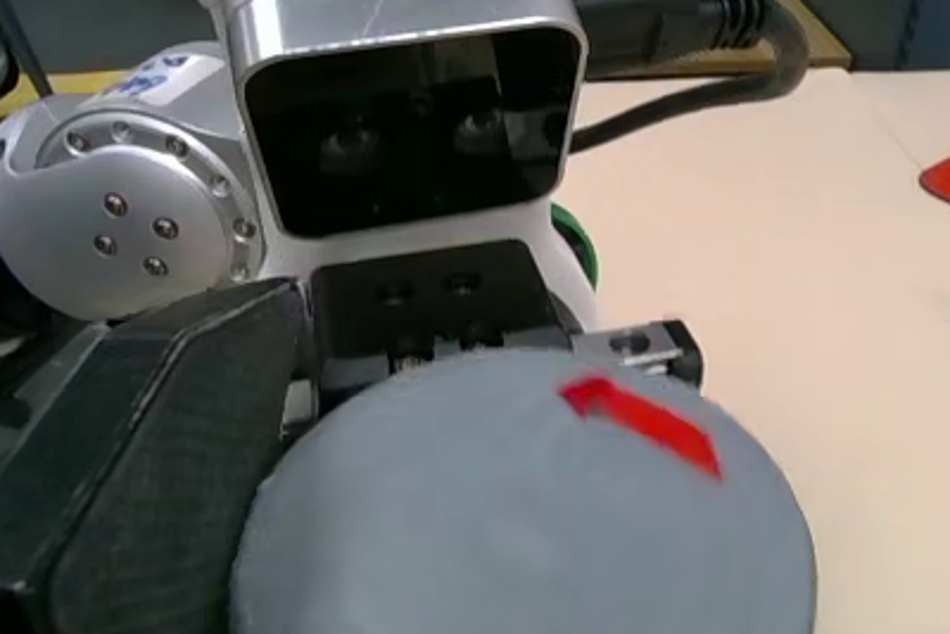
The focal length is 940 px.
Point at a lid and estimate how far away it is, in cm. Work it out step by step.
Position in the image: (530, 592)
Endpoints: (233, 601), (813, 601)
Size in pixels = 813 - 233 = 580 px
Real size: about 4.5 cm
Distance from the camera = focal length * real size / size in pixels = 940 * 4.5 / 580 = 7.3 cm
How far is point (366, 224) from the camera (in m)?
0.14
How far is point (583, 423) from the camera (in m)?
0.08
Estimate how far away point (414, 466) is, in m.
0.08
